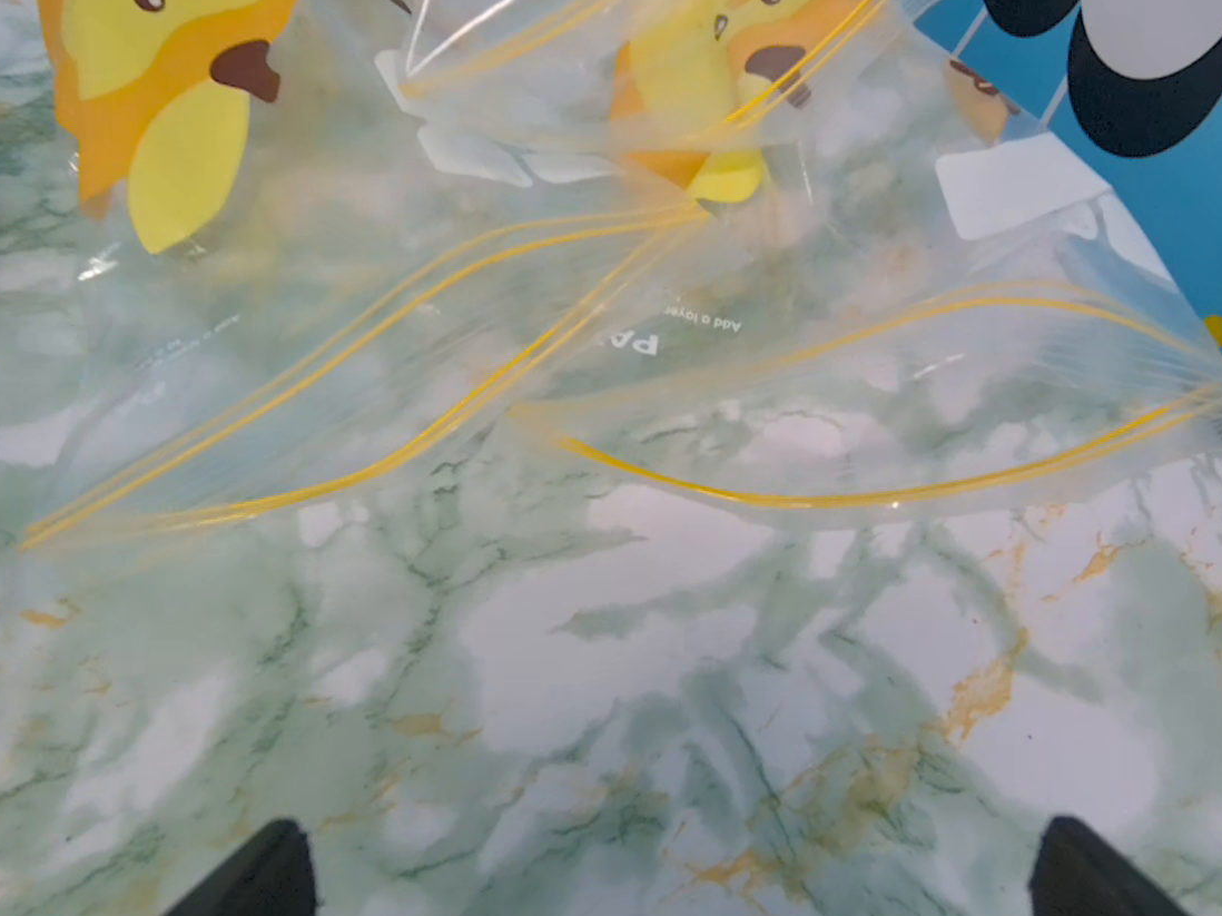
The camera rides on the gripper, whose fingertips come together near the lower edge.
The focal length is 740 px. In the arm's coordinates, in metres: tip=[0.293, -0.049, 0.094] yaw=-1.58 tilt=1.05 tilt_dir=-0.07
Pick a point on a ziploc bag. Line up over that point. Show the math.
Ziploc bag: pixel (340, 272)
Going straight down, the gripper lands at: (614, 905)
Gap right in the picture ≈ -0.096 m
Gap up in the picture ≈ 0.164 m
Picture right, in the arm's axes = (cos(yaw), sin(yaw)) = (cos(-1.58), sin(-1.58)) = (-0.009, -1.000)
Picture up, in the arm's axes = (-sin(yaw), cos(yaw)) = (1.000, -0.009)
Move = gap right · picture right + gap up · picture up = -0.096 · (-0.009, -1.000) + 0.164 · (1.000, -0.009) = (0.165, 0.095) m
Goal = tip + move = (0.293, -0.049) + (0.165, 0.095) = (0.458, 0.046) m
Distance to move = √(0.165² + 0.095²) = 0.190 m
Lined up to begin with (within 0.02 m)? 0.190 ≥ 0.02, so no
